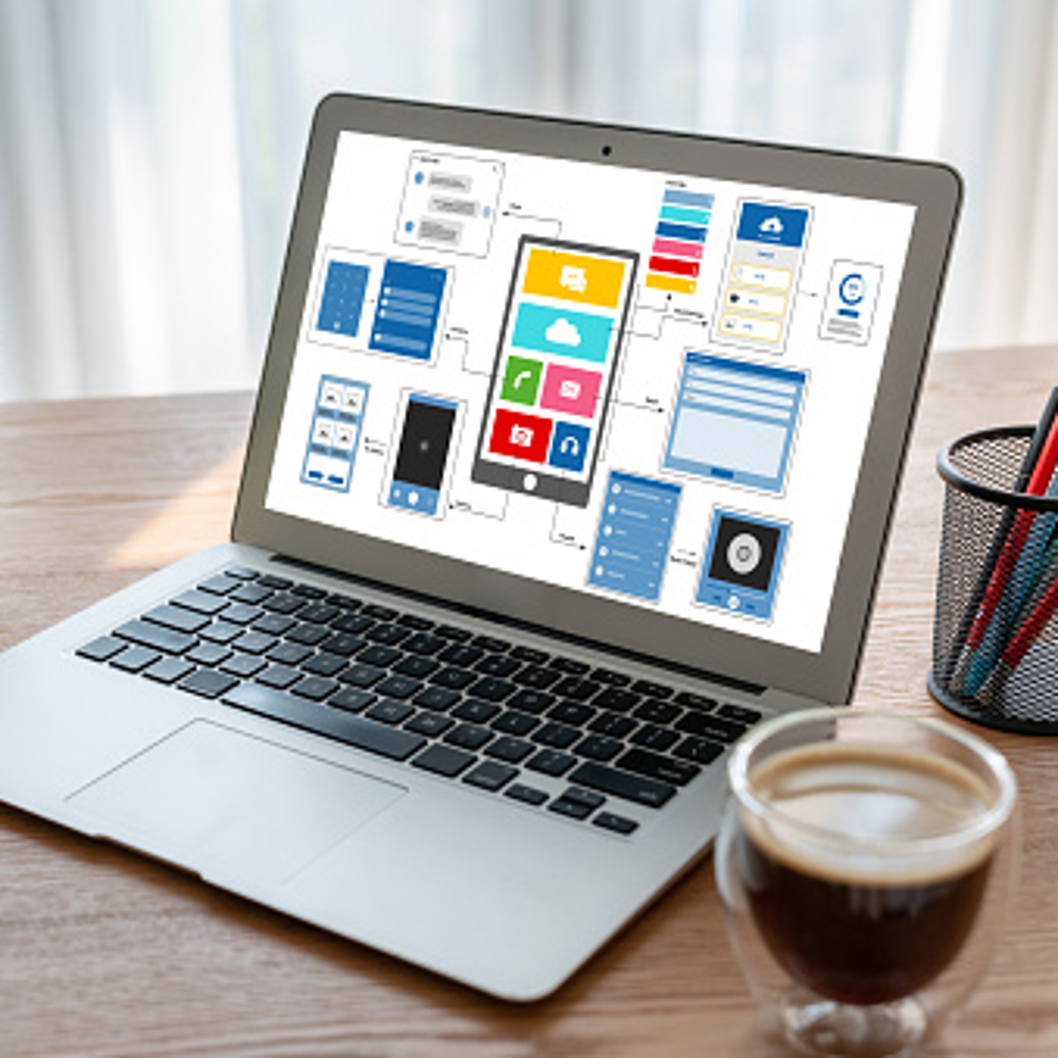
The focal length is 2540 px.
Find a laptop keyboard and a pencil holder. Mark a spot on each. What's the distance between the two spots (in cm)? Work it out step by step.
Laptop keyboard: at (429, 697), depth ≈ 96.6 cm
Pencil holder: at (1034, 594), depth ≈ 95.3 cm
Gap across the image ≈ 23.1 cm
Depth gap = 96.6 - 95.3 = 1.3 cm
Straight-line distance = √(gap across the image² + depth gap²) = √(23.1² + 1.3²) = 23.1 cm
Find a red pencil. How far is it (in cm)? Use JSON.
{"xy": [1050, 454], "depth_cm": 96.8}
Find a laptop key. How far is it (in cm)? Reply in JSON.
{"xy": [326, 722], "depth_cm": 95.4}
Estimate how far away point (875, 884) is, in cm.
76.0
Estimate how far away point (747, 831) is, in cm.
78.2
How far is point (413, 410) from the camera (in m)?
1.060
